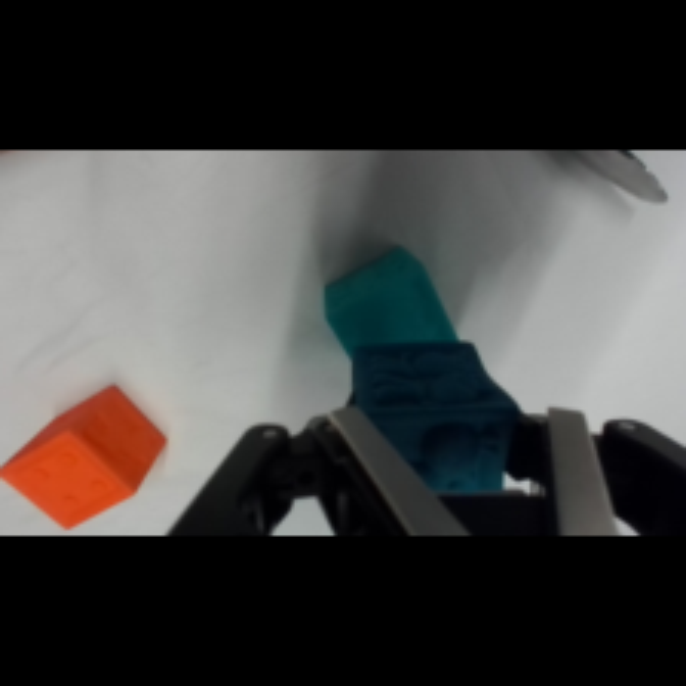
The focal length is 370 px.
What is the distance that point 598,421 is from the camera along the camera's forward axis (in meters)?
0.277

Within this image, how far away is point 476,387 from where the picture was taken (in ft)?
0.429

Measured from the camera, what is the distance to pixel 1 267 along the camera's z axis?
214 mm

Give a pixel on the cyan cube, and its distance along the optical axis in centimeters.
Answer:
(390, 307), 18.2 centimeters

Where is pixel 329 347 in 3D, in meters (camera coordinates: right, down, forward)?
(-0.010, 0.000, 0.243)

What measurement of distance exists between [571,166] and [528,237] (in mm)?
42

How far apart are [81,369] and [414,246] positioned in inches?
8.92

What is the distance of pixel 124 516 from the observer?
287 millimetres

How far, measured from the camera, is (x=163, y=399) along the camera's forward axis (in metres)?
0.252

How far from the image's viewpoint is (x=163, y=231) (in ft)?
0.693

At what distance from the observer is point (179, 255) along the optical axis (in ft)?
0.711

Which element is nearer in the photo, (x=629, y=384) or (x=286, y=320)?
(x=286, y=320)

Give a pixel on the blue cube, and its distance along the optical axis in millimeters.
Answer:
(436, 405), 124 millimeters

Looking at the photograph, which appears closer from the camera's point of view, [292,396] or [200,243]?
[200,243]

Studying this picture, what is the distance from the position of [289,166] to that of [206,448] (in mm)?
197

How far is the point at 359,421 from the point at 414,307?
91mm

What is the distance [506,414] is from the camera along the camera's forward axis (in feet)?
0.400

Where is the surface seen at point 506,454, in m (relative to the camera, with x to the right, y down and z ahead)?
(0.055, 0.036, 0.126)

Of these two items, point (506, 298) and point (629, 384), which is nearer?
point (506, 298)
